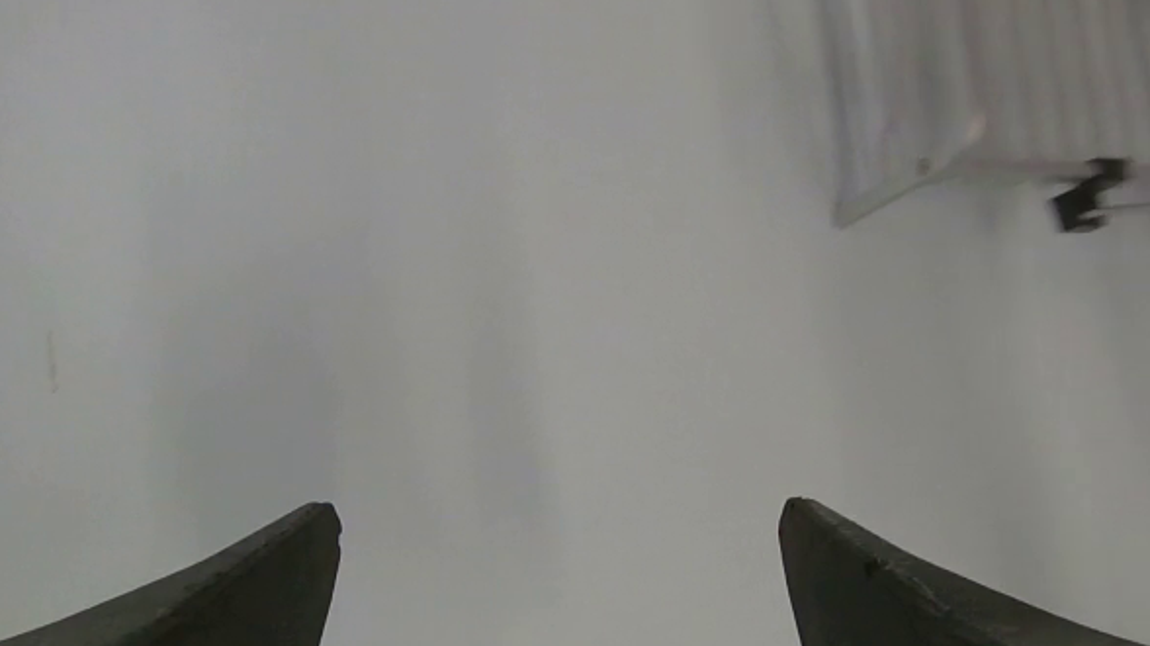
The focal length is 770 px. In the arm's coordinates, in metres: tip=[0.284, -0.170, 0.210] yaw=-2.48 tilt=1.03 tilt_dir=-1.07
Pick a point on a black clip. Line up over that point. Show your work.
Black clip: pixel (1078, 206)
Where the gripper would land: (452, 522)
Error right in the image ≈ 0.310 m
Error up in the image ≈ 0.158 m
Image right, in the arm's axes = (cos(yaw), sin(yaw)) = (cos(-2.48), sin(-2.48)) = (-0.789, -0.614)
Image up, in the arm's axes = (-sin(yaw), cos(yaw)) = (0.614, -0.789)
Move = error right × image right + error up × image up = 0.310 × (-0.789, -0.614) + 0.158 × (0.614, -0.789) = (-0.148, -0.315) m
Goal = tip + move = (0.284, -0.170) + (-0.148, -0.315) = (0.136, -0.485) m
Length of the move = √((-0.148)² + (-0.315)²) = 0.348 m
Lined up before moving (within 0.02 m)? 0.348 ≥ 0.02, so no
